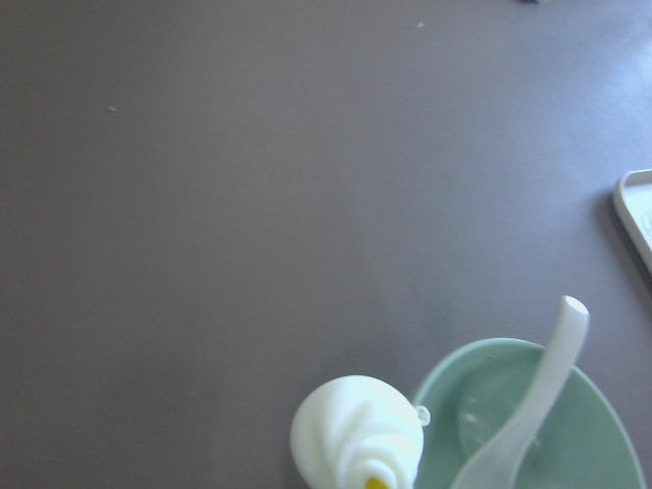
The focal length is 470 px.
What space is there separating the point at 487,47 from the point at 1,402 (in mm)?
490

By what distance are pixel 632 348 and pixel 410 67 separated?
28.7cm

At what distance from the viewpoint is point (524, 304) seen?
33.7cm

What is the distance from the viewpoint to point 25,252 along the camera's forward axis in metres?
0.226

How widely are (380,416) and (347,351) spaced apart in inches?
3.28

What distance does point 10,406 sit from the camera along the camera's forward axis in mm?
196

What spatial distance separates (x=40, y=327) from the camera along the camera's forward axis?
214 millimetres

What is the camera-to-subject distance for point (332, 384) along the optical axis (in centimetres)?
19.8

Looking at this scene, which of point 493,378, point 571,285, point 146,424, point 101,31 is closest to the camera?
point 146,424

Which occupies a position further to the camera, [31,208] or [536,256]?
[536,256]

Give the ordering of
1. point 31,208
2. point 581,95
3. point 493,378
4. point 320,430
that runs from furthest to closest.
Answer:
point 581,95, point 493,378, point 31,208, point 320,430

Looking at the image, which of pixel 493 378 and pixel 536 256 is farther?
pixel 536 256

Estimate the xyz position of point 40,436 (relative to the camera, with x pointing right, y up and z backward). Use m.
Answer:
(-0.119, -0.078, -0.195)

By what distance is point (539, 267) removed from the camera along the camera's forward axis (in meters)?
0.359

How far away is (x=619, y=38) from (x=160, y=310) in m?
0.680

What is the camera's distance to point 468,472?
0.241 meters

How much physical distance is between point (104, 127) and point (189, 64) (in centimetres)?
8.0

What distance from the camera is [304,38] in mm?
375

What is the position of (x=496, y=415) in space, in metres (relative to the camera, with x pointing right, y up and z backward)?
(0.094, -0.092, -0.260)

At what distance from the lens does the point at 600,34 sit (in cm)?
60.2

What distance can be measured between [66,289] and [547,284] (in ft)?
1.037

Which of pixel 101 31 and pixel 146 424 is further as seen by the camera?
pixel 101 31

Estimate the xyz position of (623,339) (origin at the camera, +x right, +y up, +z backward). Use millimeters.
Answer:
(225, -70, -357)
